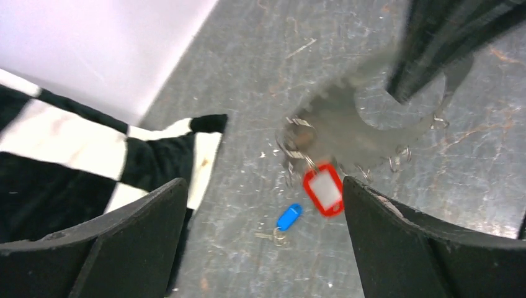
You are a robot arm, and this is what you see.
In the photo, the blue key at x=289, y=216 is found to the right of the gripper.
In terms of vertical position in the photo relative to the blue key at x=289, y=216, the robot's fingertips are further up.
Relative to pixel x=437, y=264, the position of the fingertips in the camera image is higher.
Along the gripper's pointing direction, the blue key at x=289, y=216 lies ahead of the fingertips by 99 mm.
